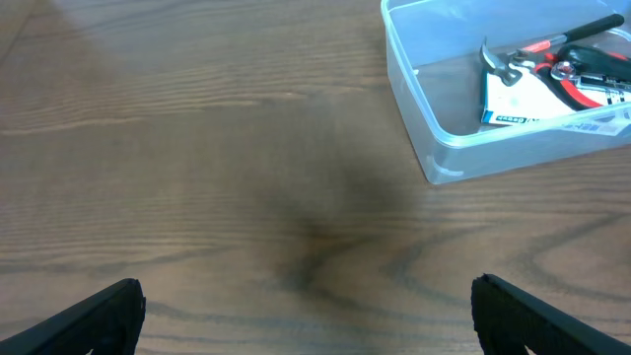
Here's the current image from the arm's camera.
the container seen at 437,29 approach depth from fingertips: 13in.
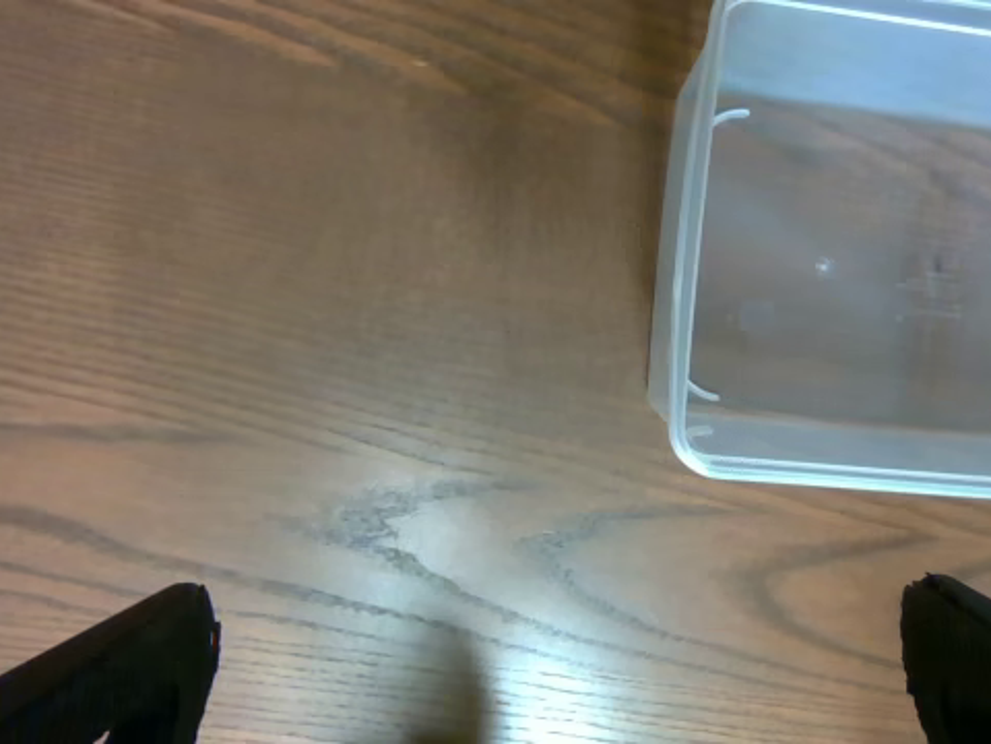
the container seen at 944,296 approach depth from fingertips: 10in.
